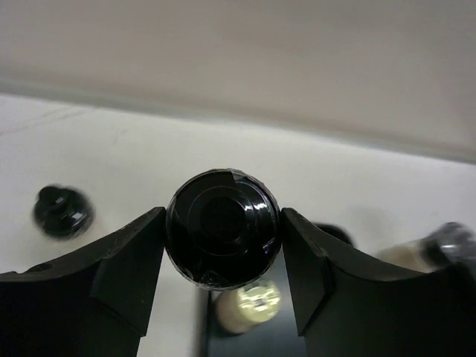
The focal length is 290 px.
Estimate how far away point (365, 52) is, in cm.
43.9
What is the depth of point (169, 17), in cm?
40.1
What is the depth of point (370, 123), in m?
0.589
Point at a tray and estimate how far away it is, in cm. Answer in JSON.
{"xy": [281, 327], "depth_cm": 40.4}
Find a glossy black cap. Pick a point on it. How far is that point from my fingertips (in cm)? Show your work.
Where the fingertips would meet: at (223, 215), depth ≈ 14.9 cm
Glossy black cap: at (222, 227), depth ≈ 12.9 cm
Forward = object depth − fingertip depth = 12.9 − 14.9 = -2.0 cm
Right of the fingertips ≈ 0.0 cm
Down from the fingertips ≈ 0.3 cm
Distance = √(forward² + right² + down²) = √((-2.0)² + 0.0² + 0.3²) = 2.0 cm
